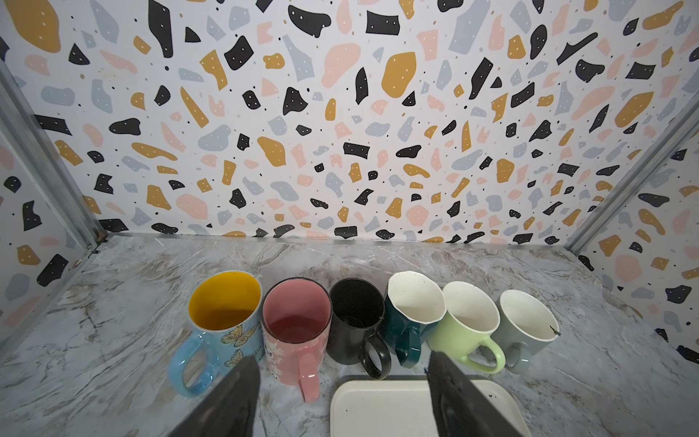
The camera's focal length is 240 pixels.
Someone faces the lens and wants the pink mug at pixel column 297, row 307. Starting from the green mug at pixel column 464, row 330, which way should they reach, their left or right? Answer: right
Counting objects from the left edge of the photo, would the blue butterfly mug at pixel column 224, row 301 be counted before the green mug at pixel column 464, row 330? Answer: yes
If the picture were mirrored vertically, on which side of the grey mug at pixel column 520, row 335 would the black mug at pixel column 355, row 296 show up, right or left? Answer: left
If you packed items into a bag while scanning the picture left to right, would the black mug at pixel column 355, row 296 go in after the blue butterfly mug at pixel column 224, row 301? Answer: yes
